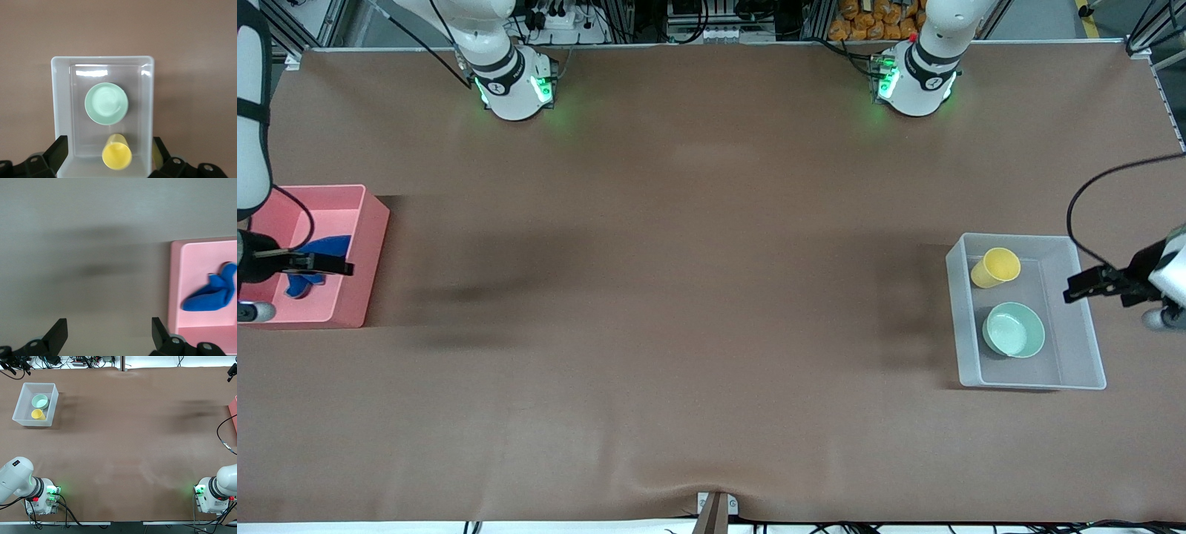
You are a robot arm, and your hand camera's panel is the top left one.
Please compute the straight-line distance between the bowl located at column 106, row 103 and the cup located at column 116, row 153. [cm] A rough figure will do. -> 15
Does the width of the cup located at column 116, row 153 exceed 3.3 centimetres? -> Yes
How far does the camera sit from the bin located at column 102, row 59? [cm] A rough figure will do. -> 36
